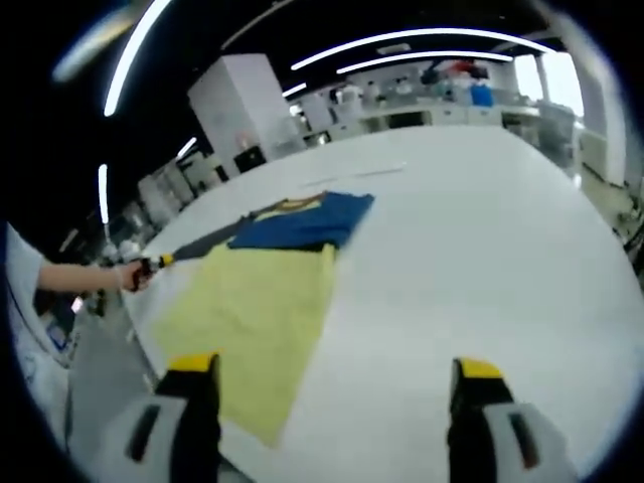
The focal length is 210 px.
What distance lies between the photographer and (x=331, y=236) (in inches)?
11.75

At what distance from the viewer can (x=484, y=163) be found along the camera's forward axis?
0.35 m

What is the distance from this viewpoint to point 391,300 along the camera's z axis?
0.666 feet

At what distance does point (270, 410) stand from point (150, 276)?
624 millimetres

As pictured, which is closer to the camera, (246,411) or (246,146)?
(246,411)

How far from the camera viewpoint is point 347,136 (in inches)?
83.47

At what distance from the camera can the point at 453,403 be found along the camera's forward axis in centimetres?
7.0

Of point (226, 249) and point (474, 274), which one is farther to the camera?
point (226, 249)

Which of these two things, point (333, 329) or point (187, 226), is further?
point (187, 226)

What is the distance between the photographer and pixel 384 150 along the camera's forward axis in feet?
2.00

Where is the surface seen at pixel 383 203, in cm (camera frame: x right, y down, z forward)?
(9.0, -9.7, 34.8)

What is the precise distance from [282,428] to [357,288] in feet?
0.54

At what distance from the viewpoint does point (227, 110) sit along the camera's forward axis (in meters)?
2.16

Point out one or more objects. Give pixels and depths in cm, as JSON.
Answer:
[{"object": "table", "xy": [503, 252], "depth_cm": 18.5}, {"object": "folded sleeve", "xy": [352, 209], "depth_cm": 35.5}, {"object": "garment", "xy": [257, 302], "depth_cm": 26.7}]

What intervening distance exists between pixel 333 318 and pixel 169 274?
0.56 metres

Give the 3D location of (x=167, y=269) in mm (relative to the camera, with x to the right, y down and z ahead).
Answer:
(-535, 30, 538)

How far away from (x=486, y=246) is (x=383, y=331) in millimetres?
161

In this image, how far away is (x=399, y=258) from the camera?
0.795ft
